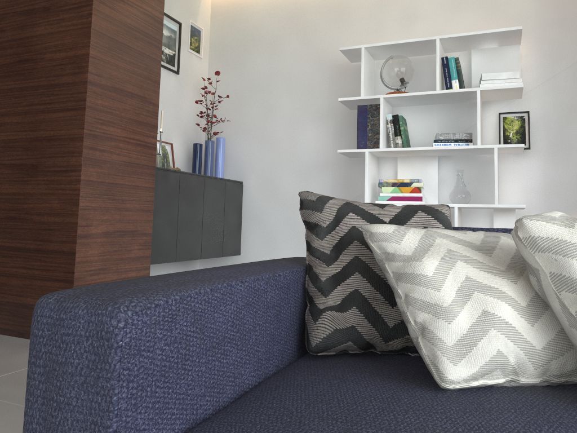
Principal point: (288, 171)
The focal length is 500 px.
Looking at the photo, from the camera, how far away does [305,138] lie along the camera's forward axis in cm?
383

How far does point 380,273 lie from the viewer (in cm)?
116

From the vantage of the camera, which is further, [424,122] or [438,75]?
[424,122]

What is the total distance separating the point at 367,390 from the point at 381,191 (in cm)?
275

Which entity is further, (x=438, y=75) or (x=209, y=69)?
(x=209, y=69)

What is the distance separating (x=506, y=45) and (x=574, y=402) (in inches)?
114

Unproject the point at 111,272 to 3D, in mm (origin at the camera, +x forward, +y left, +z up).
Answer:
(2585, 920, -522)

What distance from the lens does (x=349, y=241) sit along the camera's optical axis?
1.20 meters

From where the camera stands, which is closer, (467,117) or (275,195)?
(467,117)

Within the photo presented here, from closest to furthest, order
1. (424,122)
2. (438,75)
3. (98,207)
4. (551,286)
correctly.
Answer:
(551,286) → (98,207) → (438,75) → (424,122)

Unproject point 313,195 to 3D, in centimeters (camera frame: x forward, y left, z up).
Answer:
(129, -6, -6)

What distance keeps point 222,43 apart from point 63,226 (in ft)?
7.60

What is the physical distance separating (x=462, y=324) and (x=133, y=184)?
7.18ft

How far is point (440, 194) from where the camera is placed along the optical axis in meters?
3.38

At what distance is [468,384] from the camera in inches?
33.6

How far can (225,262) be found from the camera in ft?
13.1

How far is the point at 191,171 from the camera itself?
4006 mm

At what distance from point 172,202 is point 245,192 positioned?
0.94m

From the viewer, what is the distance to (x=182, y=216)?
322 cm

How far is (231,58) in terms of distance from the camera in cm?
417

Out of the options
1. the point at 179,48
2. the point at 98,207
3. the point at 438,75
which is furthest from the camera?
the point at 179,48

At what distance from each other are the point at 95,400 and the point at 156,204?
241cm

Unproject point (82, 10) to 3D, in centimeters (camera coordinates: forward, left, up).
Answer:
(252, 104, 82)
